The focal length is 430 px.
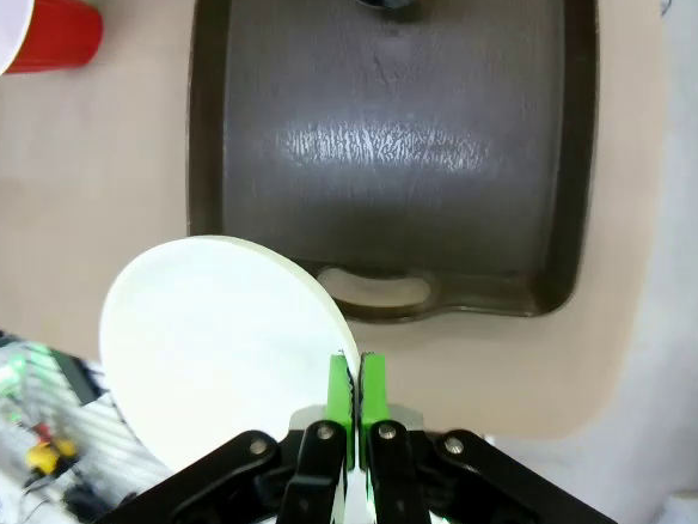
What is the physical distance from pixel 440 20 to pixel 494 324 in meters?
0.228

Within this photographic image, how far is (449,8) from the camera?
263mm

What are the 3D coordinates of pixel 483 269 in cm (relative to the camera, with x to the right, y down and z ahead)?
(9.9, 0.6, 30.8)

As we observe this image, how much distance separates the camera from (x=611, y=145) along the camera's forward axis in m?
0.266

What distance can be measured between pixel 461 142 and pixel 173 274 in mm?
214

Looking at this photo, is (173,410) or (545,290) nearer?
(173,410)

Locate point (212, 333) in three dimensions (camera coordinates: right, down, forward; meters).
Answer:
(-0.058, 0.030, 0.176)

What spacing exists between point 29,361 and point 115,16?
2.231ft

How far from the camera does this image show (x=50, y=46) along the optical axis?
26.2cm

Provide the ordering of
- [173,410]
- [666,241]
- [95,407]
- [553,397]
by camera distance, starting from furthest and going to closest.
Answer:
[666,241], [95,407], [553,397], [173,410]

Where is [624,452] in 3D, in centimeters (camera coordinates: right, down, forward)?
(102.4, 70.9, 127.2)

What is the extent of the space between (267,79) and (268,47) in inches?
1.01

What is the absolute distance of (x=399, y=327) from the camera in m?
0.335

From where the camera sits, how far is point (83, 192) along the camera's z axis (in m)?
0.366

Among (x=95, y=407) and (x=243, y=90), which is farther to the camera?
(x=95, y=407)

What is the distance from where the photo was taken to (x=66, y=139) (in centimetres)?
35.6

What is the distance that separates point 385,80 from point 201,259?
7.84 inches

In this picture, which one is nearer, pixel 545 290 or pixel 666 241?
pixel 545 290

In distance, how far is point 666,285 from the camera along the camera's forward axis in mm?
1110

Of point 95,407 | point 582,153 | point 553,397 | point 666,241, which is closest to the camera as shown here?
point 582,153

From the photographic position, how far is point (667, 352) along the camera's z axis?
115.6 centimetres

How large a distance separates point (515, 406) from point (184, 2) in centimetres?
43.9

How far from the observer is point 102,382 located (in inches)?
24.63
